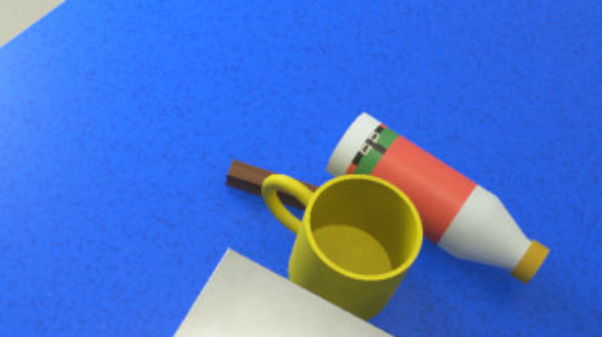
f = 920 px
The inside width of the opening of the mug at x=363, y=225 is 7.1 centimeters.
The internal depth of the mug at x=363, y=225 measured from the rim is 6.7 centimeters.
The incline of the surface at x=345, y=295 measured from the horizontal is 90 degrees.
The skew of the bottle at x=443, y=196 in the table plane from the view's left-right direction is 34 degrees.
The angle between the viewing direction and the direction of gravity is 33 degrees.
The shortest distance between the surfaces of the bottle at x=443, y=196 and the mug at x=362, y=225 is 1.5 centimeters.
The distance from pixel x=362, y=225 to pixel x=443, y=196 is 6.2 centimeters.
